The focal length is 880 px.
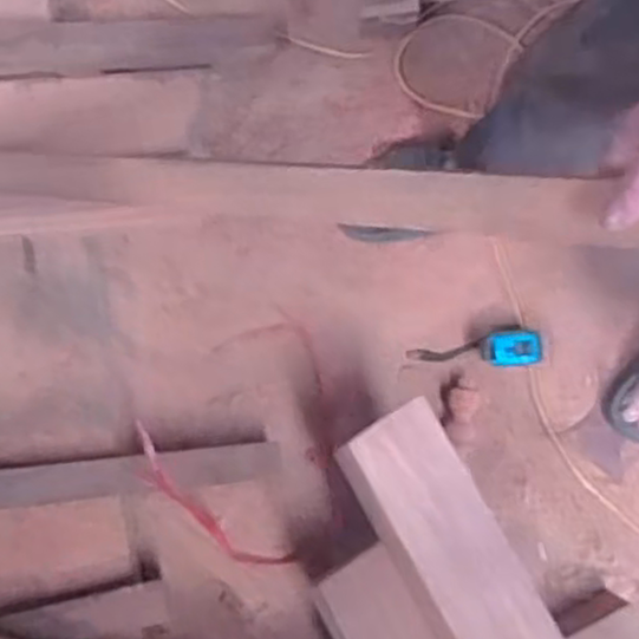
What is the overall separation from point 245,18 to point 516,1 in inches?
14.40

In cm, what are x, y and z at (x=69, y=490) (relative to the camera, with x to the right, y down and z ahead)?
(-27.7, 18.8, 98.1)

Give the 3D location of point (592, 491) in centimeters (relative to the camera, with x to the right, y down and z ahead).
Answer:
(33.3, 20.9, 108.6)

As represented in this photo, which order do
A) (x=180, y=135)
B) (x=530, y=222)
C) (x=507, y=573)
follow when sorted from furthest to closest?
(x=180, y=135), (x=507, y=573), (x=530, y=222)

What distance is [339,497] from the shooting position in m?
1.07

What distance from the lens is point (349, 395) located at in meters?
1.10

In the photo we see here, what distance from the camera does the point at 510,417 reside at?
1.08 m

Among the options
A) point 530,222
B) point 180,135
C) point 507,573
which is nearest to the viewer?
point 530,222

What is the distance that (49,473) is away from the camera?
3.208ft

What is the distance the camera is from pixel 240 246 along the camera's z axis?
111.5 cm

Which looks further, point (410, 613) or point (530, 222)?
point (410, 613)

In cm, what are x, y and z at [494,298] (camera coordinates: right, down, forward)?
(22.2, -2.8, 111.6)

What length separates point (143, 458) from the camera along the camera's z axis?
98.3 cm

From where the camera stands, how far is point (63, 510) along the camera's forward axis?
3.371 ft

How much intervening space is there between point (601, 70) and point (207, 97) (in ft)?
1.68

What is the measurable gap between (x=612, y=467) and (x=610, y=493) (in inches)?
1.24

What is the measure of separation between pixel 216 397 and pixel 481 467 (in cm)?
33.4

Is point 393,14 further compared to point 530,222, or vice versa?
point 393,14

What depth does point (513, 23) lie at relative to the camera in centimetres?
116.7

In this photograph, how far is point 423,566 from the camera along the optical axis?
878 mm

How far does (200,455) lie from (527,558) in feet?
1.34

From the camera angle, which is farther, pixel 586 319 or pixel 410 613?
pixel 586 319

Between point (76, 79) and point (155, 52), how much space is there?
108 mm
